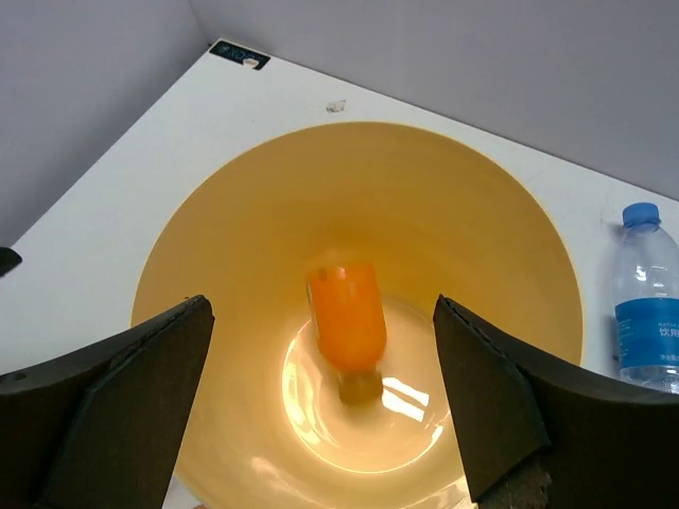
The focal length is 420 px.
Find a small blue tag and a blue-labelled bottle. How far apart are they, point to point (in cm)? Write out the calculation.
Small blue tag: pixel (647, 320), depth ≈ 37.1 cm
Blue-labelled bottle: pixel (647, 253), depth ≈ 41.0 cm
Difference across the image ≈ 6.8 cm
Depth difference = 41.0 - 37.1 = 3.9 cm
Total distance = sqrt(difference across the image^2 + depth difference^2) = sqrt(6.8^2 + 3.9^2) = 7.8 cm
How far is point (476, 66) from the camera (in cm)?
48.7
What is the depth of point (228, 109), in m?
0.625
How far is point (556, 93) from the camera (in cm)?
46.1
